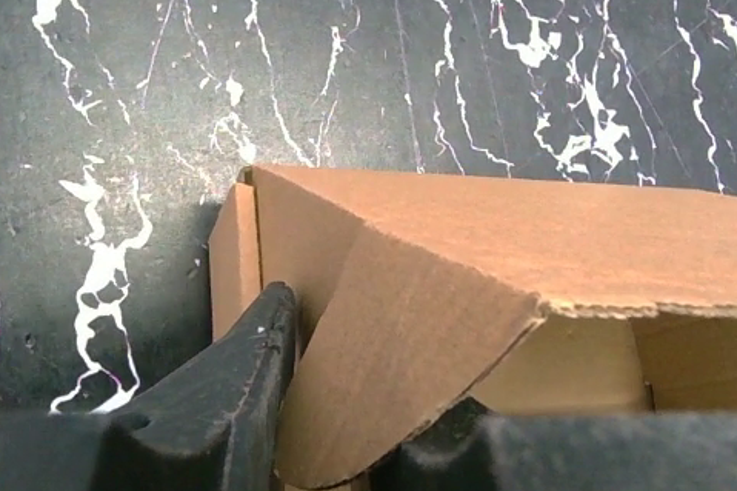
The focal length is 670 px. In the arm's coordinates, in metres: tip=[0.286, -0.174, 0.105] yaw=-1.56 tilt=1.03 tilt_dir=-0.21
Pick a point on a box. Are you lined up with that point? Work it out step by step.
Box: at (551, 296)
Spot straight below the gripper: (314, 304)
Offset right in the image ≈ -0.007 m, after correcting for the viewing angle (in raw pixels, the point is right of the landing spot)
Offset up in the image ≈ 0.001 m
Image right, in the arm's axes = (cos(yaw), sin(yaw)) = (cos(-1.56), sin(-1.56)) = (0.011, -1.000)
Image up, in the arm's axes = (-sin(yaw), cos(yaw)) = (1.000, 0.011)
Move = offset right · image right + offset up · image up = -0.007 · (0.011, -1.000) + 0.001 · (1.000, 0.011) = (0.001, 0.007) m
Goal = tip + move = (0.286, -0.174) + (0.001, 0.007) = (0.287, -0.167) m
Distance to move = √(0.001² + 0.007²) = 0.007 m
Lined up (within 0.02 m)? 0.007 < 0.02, so yes
